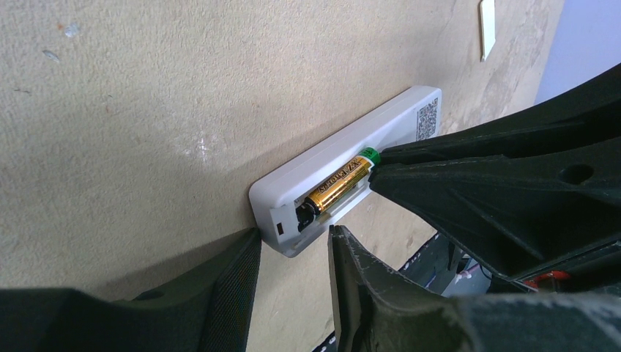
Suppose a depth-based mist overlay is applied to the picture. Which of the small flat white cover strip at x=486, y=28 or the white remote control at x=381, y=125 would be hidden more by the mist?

the small flat white cover strip

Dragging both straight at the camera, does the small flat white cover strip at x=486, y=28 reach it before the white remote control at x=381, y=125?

no

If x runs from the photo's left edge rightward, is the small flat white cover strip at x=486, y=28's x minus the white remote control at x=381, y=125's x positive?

yes

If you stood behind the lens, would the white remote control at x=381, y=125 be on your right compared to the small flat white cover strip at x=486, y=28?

no

